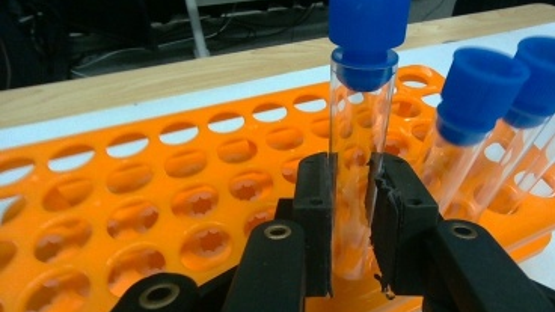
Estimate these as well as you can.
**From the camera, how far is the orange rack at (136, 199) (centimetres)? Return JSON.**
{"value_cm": 12.7}

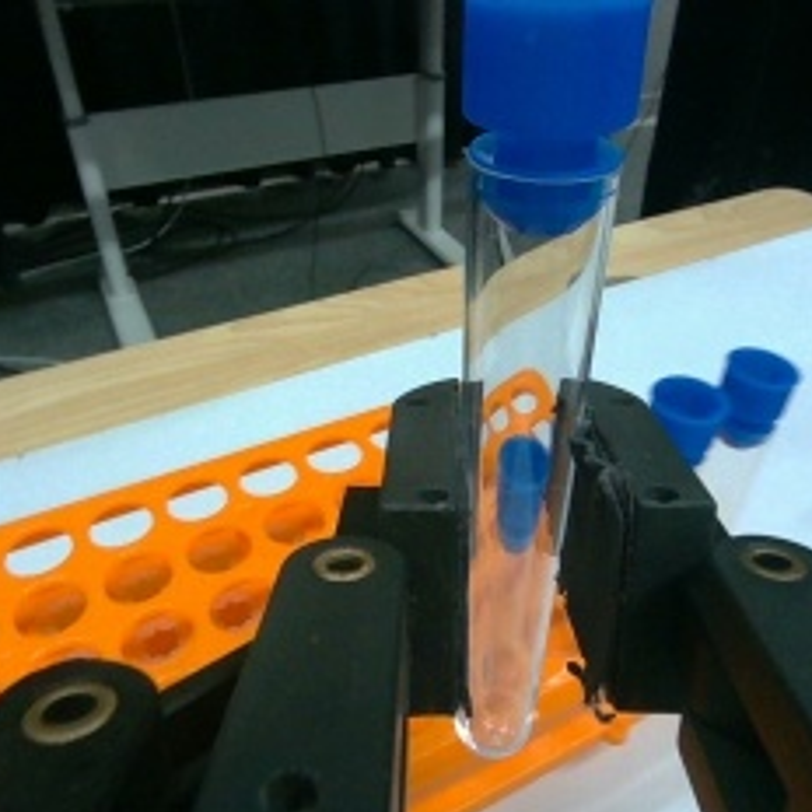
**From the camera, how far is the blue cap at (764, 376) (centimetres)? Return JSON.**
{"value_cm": 16.8}

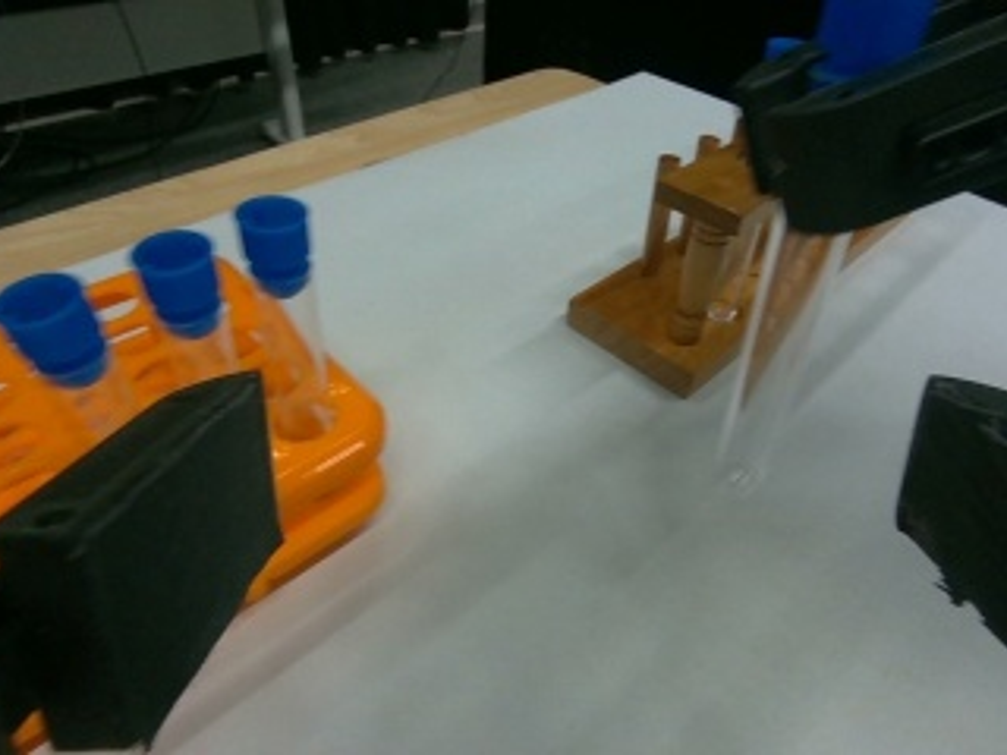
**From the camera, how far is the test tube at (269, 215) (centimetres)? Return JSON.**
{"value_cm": 15.3}

